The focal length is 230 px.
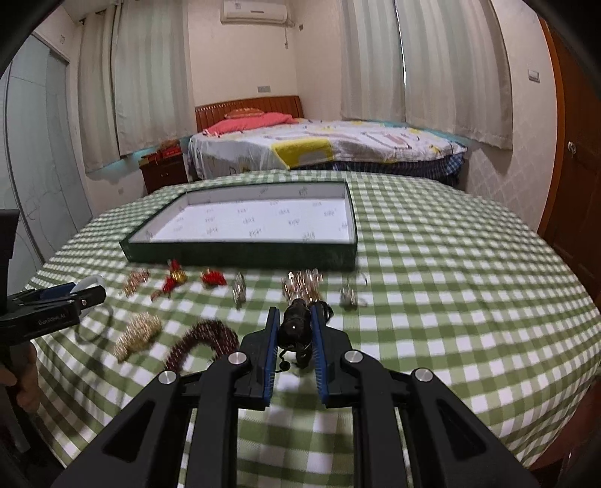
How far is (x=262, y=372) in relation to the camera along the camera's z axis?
0.07 metres

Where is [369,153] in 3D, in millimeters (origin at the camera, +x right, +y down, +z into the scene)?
(298, -406, 803)

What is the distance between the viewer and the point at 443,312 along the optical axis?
0.17 meters

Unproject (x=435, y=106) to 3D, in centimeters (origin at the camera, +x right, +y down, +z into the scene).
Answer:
(100.7, -106.7, 112.1)

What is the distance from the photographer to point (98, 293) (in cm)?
17.2

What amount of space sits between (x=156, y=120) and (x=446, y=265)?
8.784 feet

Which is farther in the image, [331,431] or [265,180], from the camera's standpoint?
[265,180]

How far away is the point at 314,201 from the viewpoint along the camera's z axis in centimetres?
39.5

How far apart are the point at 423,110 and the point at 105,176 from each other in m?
3.07

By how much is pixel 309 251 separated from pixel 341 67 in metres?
2.36

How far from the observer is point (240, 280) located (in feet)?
0.76

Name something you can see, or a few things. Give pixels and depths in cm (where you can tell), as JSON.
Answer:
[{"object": "dark red bead bracelet", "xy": [204, 339]}, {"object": "dark pendant", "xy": [295, 325], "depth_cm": 10.5}]

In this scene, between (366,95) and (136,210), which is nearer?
(136,210)

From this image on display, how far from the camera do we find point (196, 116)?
2019mm

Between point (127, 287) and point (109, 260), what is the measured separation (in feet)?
0.42

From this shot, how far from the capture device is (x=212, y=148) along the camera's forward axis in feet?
4.20

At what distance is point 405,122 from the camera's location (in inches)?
58.13

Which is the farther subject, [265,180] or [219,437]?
[265,180]
